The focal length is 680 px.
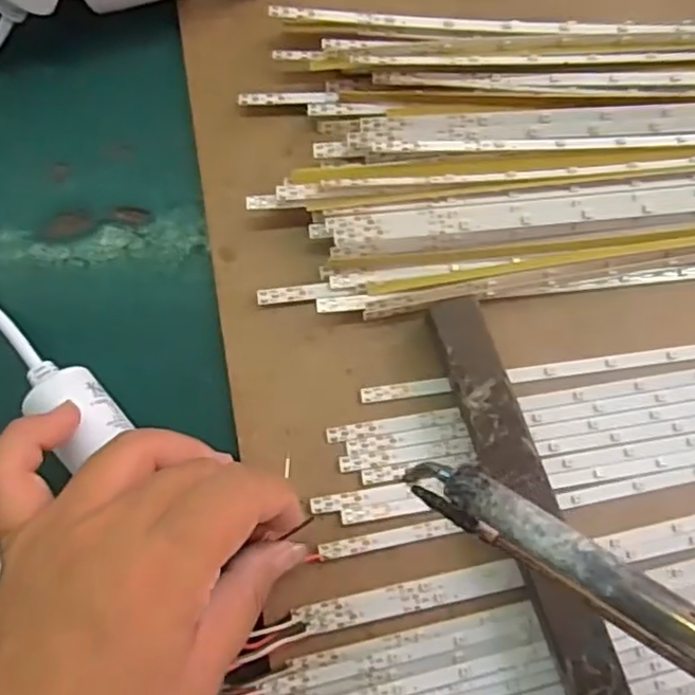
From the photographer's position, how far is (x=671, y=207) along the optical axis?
0.276 meters

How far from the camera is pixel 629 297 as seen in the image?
0.282 meters

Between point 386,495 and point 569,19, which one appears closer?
point 386,495

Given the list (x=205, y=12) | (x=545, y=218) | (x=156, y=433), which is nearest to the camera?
(x=156, y=433)

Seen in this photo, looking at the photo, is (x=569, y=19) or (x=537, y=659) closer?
(x=537, y=659)

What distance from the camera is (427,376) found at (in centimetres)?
27.6

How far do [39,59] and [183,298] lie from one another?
0.424 ft

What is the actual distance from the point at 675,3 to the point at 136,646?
32.9 centimetres

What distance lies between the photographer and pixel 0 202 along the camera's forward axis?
0.297 m

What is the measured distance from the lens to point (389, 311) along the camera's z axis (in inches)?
10.70

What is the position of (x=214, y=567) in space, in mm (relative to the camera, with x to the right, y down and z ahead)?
(-39, 65, 201)

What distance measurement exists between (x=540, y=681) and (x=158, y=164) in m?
0.261

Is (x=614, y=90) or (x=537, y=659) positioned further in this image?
(x=614, y=90)

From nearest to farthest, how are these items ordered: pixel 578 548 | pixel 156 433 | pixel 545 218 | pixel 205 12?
pixel 578 548 < pixel 156 433 < pixel 545 218 < pixel 205 12

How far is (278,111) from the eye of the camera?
0.969 feet

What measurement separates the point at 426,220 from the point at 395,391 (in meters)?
0.069

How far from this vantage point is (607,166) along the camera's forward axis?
278 mm

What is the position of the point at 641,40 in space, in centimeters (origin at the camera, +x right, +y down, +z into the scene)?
(12.5, -13.0, 28.7)

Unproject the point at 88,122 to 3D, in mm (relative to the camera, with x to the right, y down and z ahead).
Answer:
(-115, -100, 304)

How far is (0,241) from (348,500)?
0.183 m

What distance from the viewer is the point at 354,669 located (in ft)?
0.831

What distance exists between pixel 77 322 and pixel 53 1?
0.447 feet

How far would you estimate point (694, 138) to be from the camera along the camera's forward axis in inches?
10.98
